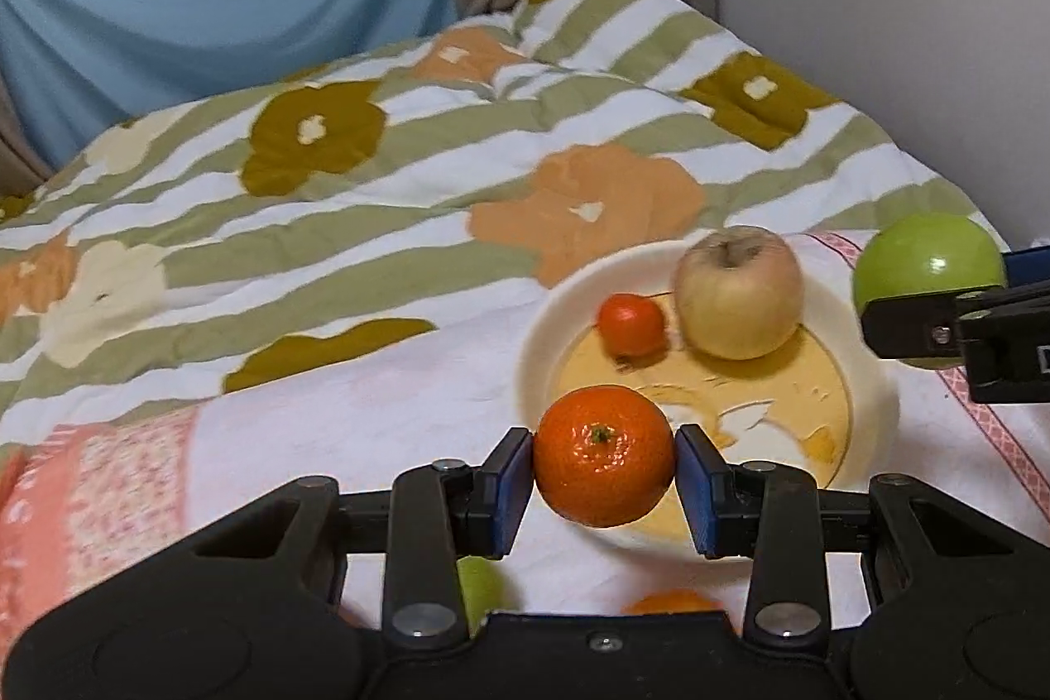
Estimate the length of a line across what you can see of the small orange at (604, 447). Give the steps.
Actual span ≈ 3.4 cm
Edges: (604, 385), (604, 527)
Span in pixels = 527 - 385 = 142 px
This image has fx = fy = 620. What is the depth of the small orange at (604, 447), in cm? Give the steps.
Depth = focal length × actual span / span in pixels = 620 × 3.4 / 142 = 14.8 cm
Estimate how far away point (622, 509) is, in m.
0.135
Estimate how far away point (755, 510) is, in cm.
10.3
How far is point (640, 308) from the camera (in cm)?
33.0
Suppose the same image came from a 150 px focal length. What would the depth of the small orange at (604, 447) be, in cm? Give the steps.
Depth = focal length × actual span / span in pixels = 150 × 3.4 / 142 = 3.6 cm
